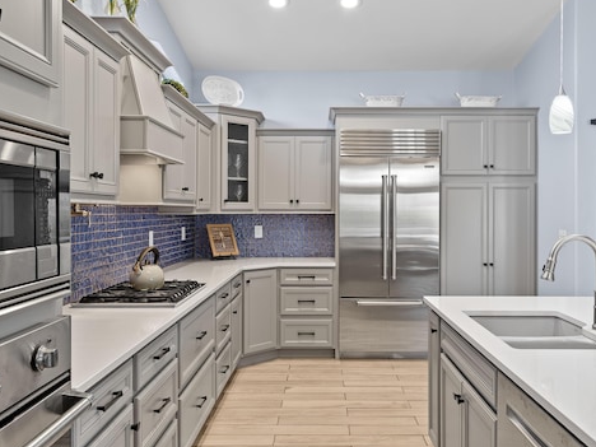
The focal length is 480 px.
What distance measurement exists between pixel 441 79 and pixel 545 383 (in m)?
4.30

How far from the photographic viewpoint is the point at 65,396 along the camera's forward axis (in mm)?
1162

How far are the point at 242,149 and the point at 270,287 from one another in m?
1.36

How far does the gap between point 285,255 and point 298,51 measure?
207 cm

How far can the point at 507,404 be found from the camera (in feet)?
4.99

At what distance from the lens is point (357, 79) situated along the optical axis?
506cm

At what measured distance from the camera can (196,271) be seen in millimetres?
3950

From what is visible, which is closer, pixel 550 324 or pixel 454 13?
pixel 550 324

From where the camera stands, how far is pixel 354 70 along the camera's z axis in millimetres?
5035

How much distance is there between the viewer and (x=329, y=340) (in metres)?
4.54

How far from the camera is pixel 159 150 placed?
8.42ft

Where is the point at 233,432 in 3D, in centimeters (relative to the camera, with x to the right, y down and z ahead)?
(-39, 128, 302)

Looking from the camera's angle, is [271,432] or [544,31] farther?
[544,31]

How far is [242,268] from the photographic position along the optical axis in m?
4.18

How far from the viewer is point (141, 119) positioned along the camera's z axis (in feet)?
7.87

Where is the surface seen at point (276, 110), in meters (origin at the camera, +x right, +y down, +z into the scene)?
(-0.22, -1.20, 5.12)

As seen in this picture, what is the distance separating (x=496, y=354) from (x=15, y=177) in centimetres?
145

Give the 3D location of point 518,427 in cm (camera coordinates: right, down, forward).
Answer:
(66, 61, 143)

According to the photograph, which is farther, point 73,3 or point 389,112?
point 389,112

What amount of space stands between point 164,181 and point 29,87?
81.8 inches

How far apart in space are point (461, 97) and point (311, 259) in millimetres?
2187

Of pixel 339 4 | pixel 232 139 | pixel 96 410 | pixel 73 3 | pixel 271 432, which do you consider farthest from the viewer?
pixel 232 139

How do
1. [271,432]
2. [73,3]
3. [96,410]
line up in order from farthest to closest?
[271,432], [73,3], [96,410]
